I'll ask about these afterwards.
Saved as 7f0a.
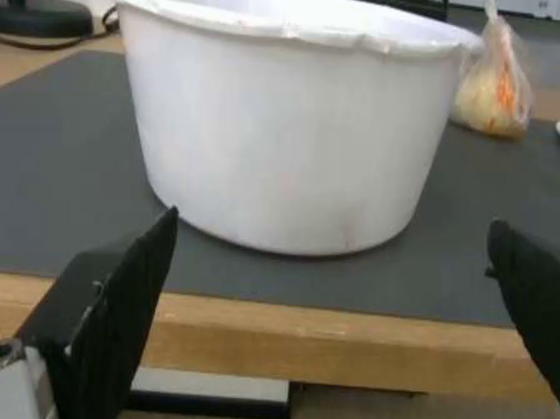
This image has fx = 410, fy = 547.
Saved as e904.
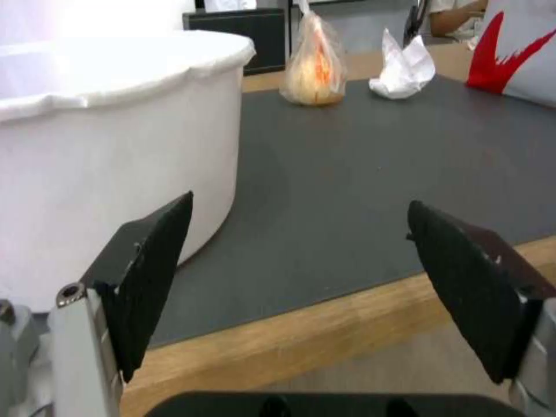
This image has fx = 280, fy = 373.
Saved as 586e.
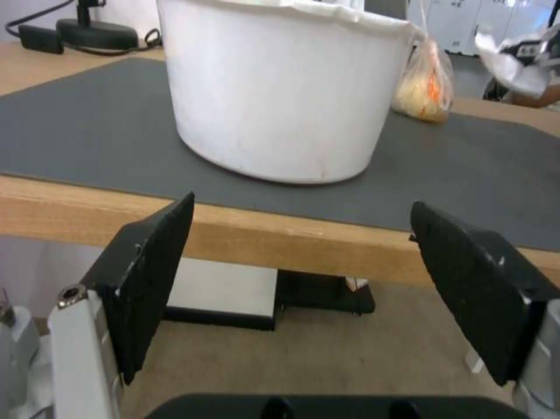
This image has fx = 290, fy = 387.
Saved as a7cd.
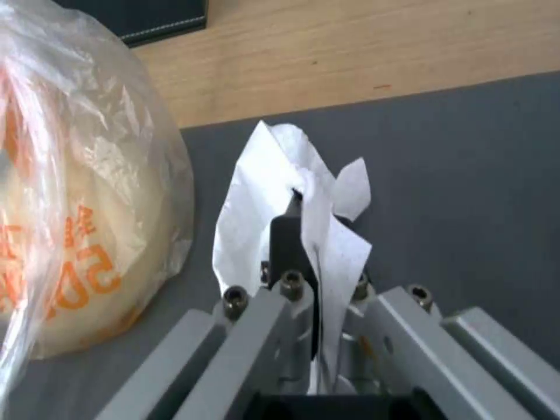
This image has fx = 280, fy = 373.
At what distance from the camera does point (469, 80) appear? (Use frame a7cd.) 19.7 cm.
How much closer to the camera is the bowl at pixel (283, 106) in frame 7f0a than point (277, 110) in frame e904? 22.6 cm.
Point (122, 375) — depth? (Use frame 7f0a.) 9.7 cm.
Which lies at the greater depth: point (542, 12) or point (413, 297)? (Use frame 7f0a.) Point (542, 12).
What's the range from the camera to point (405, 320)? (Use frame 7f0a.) 19.4 cm.
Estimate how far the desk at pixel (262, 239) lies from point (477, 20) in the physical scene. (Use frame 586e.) 338.3 cm.
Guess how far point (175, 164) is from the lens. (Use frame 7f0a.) 21.6 cm.
